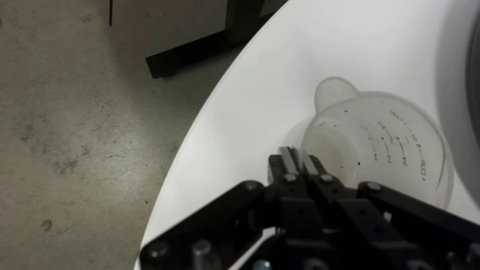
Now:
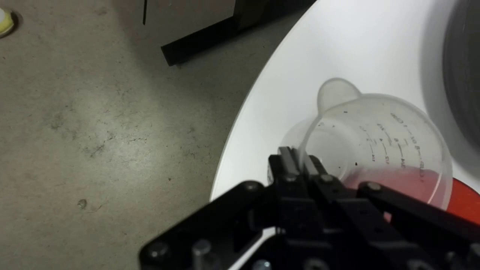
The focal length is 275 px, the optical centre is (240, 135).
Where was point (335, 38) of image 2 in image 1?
[320, 38]
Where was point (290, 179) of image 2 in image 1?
on the gripper
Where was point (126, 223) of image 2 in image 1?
[94, 249]
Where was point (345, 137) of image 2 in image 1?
moved
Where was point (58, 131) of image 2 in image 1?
[28, 142]
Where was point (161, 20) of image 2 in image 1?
[149, 30]
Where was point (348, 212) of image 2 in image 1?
on the gripper
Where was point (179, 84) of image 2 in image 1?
[164, 98]
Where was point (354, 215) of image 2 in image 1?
on the gripper
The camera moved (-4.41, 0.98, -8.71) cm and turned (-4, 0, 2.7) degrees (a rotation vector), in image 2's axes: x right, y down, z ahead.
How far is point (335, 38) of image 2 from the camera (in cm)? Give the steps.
Match in image 1: (320, 38)
Lens distortion: small
With the camera's turn undone = (320, 38) rotated by (4, 0, -2.7) degrees = (317, 12)
Disparity in y = 12 - 38 = -26 px
Pixels from centre = 12 - 135 = -123 px
Depth = (focal length * move down - pixels from centre * move ahead) / disparity = (275 * 0.98 - (-123) * (-8.71)) / (-26) = (269.5 - 1071.33) / (-26) = -801.83 / (-26) = 30.8 cm
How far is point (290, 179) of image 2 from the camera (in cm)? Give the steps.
Match in image 1: it moves with the camera, so can't triangulate
Estimated depth: about 12.7 cm
